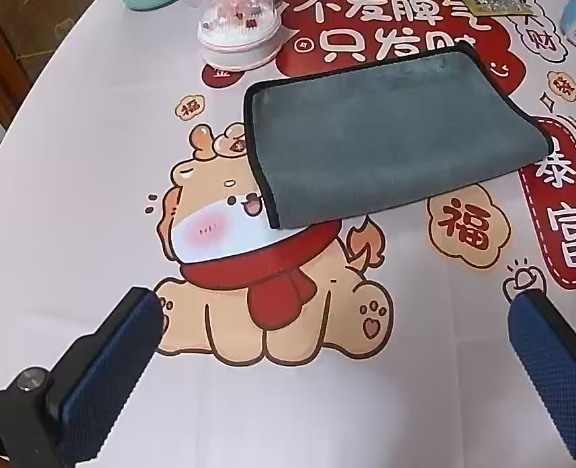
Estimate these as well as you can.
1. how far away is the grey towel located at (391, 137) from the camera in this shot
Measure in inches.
16 inches.
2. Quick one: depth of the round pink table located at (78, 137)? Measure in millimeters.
449 millimeters.
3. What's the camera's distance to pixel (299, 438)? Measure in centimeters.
29 centimeters.
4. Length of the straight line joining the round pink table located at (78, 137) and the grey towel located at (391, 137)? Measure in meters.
0.36 meters.
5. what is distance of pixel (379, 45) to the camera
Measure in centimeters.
48 centimeters.
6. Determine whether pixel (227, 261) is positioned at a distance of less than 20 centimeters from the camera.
No.
